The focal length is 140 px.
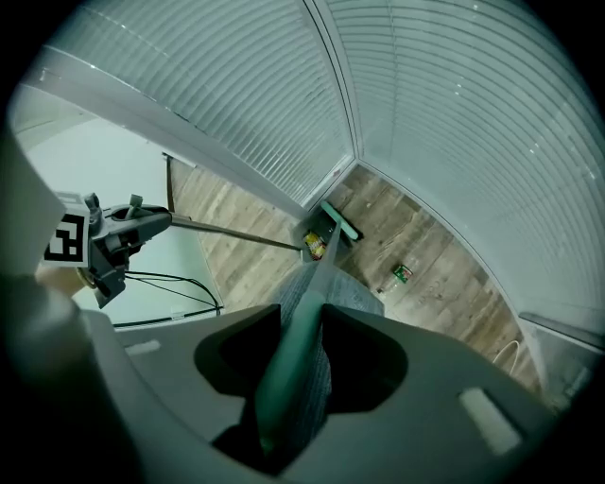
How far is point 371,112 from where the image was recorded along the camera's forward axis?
0.371 m

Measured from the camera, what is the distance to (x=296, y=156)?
0.487m

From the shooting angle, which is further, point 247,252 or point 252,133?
point 247,252

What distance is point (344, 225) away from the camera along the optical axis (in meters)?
0.661

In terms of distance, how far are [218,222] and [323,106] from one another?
1123mm

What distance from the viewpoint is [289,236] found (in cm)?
81.5

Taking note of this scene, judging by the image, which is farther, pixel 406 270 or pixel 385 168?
pixel 385 168

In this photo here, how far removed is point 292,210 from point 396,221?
489 millimetres

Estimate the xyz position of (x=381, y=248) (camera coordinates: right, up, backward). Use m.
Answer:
(0.372, -0.050, -0.605)

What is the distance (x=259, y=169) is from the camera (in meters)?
0.421

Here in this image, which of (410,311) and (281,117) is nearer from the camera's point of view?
(281,117)

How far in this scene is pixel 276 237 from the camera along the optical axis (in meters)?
0.852

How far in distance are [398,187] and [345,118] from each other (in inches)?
15.74

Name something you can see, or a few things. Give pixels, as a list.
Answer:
- green broom handle (294, 363)

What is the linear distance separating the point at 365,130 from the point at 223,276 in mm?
1253

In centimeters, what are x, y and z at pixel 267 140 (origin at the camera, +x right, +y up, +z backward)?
(-9.7, 28.4, -36.9)

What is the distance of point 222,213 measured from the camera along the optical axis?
1.128 metres

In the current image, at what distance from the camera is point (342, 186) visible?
2.390 feet
